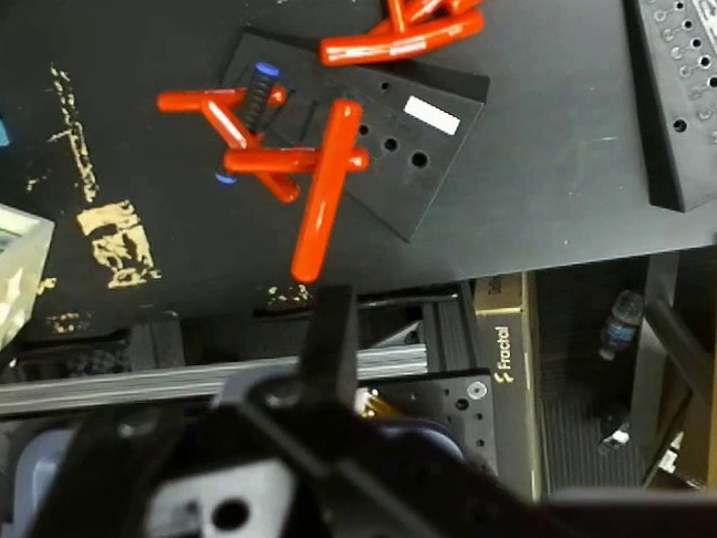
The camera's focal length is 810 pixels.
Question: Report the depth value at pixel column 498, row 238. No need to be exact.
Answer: The camera is 71cm from pixel column 498, row 238.

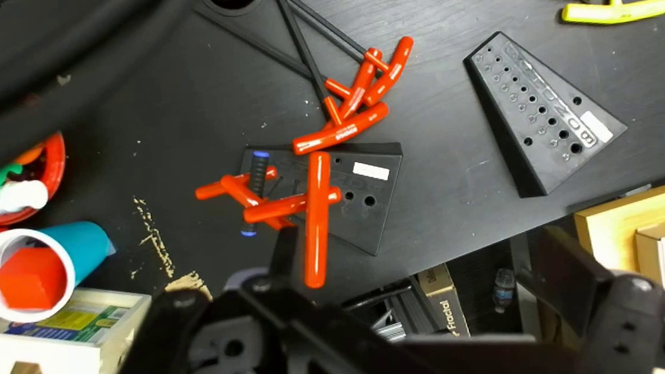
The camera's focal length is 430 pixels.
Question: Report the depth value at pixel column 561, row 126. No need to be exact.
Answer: The camera is 53cm from pixel column 561, row 126.

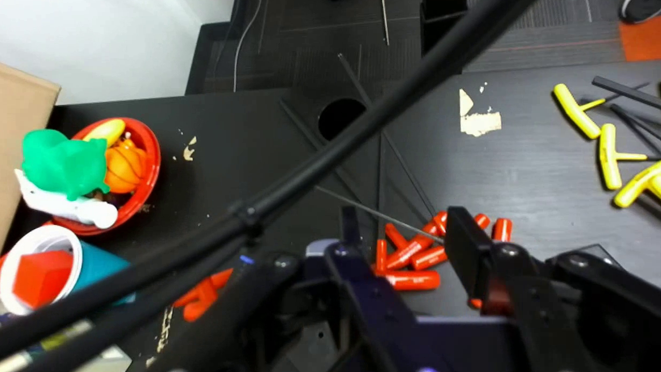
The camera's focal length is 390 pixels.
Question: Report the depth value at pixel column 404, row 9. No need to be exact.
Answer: The camera is 154cm from pixel column 404, row 9.

